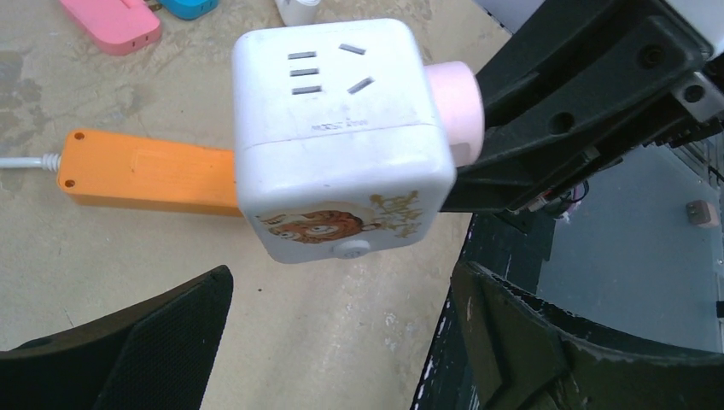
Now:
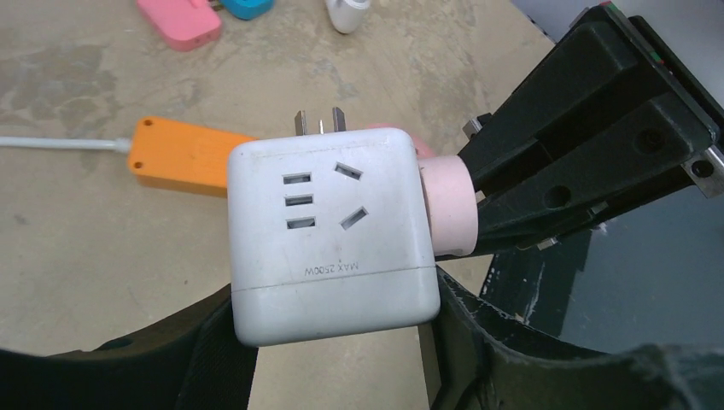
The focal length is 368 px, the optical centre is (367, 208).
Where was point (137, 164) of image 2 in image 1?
[68, 182]
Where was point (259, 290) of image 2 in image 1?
moved
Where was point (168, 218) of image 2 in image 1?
[111, 238]
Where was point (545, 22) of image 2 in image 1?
[501, 14]
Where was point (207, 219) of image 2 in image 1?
[156, 236]
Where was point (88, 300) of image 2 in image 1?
[18, 336]
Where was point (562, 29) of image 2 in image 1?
[520, 20]
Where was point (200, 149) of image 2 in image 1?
[141, 161]
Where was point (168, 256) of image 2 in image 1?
[113, 279]
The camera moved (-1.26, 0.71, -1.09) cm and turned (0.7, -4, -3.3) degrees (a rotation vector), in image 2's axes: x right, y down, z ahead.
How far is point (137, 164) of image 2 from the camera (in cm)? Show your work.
Same point in image 1: (68, 182)
Lens distortion: small
Corrected for the turn = (68, 182) rotated by (-0.7, 4, 3.3) degrees = (110, 172)
Parallax in x = 110 - 137 = -27 px
Pixels from centre = 110 - 367 = -257 px
Depth = (focal length * move right - pixels from centre * move ahead) / parallax = (368 * (-1.26) - (-257) * (-1.09)) / (-27) = (-463.68 - 280.13) / (-27) = -743.81 / (-27) = 27.5 cm
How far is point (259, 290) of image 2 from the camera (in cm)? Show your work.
Same point in image 1: it moved, so can't triangulate
Depth ~ 9.5 cm
